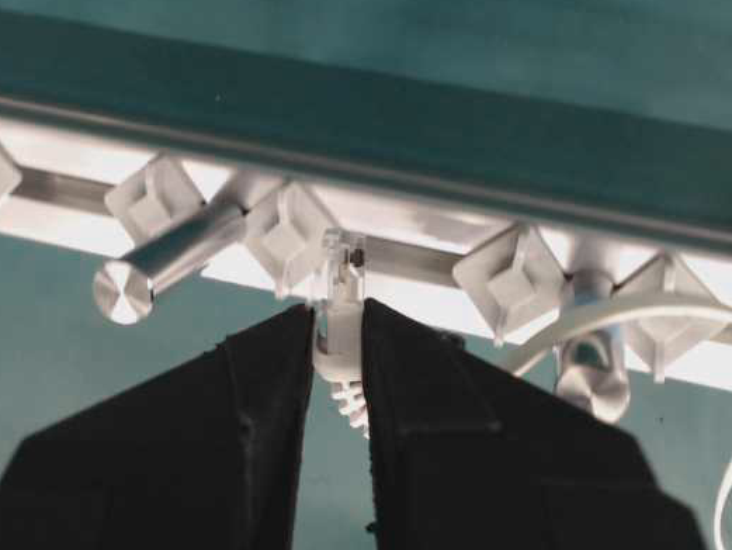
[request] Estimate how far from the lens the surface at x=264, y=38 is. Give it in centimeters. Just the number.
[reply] 22.8
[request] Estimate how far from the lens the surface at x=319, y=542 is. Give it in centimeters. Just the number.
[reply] 26.6
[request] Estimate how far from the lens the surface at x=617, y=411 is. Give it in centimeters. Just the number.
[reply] 14.8
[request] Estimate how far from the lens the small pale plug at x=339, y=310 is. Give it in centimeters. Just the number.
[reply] 15.7
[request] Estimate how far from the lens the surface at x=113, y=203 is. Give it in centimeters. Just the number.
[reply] 21.3
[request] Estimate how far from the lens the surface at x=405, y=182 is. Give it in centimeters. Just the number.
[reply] 21.2
